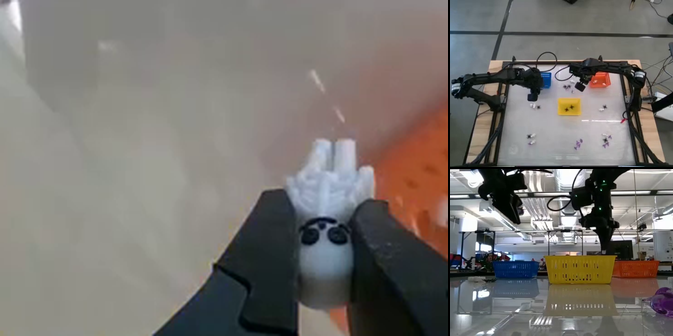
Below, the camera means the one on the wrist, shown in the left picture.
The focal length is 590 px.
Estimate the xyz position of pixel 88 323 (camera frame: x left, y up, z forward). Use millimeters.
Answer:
(49, -57, 225)

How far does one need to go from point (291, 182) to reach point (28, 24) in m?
0.119

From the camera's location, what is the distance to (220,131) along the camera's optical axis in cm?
20.5

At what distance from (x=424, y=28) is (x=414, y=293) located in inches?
5.97

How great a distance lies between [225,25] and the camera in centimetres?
19.2

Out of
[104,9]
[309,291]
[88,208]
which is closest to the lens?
[309,291]

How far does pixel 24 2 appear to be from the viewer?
0.604 ft

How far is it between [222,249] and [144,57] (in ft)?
0.248

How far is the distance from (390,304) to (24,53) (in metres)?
0.152

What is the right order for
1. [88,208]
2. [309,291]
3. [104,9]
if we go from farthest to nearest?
[88,208]
[104,9]
[309,291]

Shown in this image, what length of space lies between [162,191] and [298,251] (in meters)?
0.131

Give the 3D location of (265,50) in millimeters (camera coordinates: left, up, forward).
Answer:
(-14, 40, 196)

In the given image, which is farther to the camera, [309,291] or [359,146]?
[359,146]

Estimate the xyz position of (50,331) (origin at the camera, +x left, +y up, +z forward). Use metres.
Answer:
(0.062, -0.059, 0.225)

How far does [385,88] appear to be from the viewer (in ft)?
0.673

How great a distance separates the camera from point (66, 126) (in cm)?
19.9

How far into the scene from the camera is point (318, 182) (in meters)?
0.102

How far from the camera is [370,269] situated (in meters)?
0.081

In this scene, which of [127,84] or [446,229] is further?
[446,229]

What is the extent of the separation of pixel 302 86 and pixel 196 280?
0.268 ft

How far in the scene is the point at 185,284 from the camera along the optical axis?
0.224 meters

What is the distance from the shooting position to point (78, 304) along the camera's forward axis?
0.728 feet

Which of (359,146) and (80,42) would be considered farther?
(359,146)
